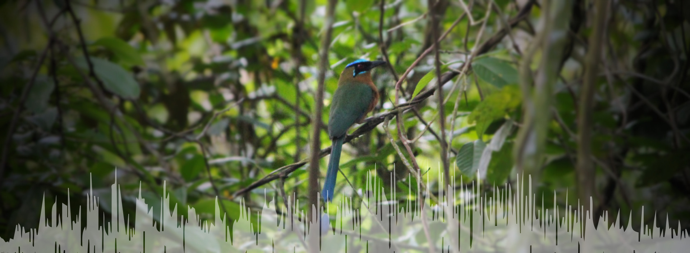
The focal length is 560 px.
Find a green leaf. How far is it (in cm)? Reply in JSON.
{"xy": [112, 77], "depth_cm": 128.1}
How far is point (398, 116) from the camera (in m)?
0.764
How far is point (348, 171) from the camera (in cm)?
76.9
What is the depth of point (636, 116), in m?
1.408
